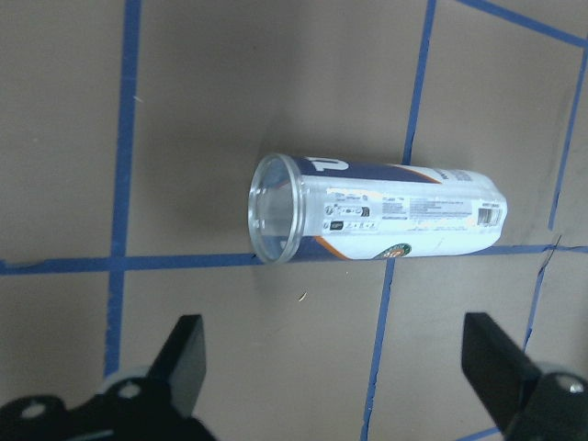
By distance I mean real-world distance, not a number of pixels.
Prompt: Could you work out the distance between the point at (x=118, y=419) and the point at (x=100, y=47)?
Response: My estimate is 24.2 centimeters.

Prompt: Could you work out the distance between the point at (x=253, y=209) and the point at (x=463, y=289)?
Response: My estimate is 26.8 centimeters.

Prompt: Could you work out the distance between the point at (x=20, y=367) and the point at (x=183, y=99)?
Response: My estimate is 20.3 centimeters.

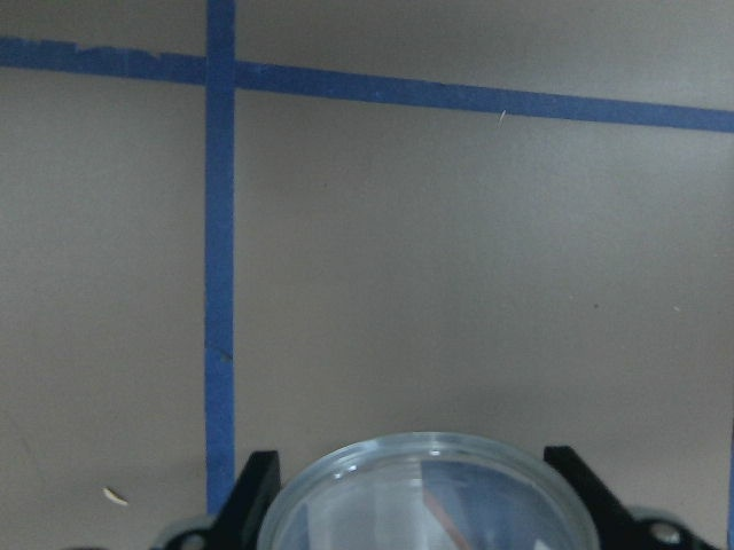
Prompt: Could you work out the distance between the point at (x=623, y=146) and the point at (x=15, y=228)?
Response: My estimate is 23.5 centimeters.

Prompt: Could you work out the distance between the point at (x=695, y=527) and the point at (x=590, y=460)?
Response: My estimate is 7.0 centimeters.

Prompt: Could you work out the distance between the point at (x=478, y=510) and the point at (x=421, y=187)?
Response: My estimate is 11.6 centimeters.

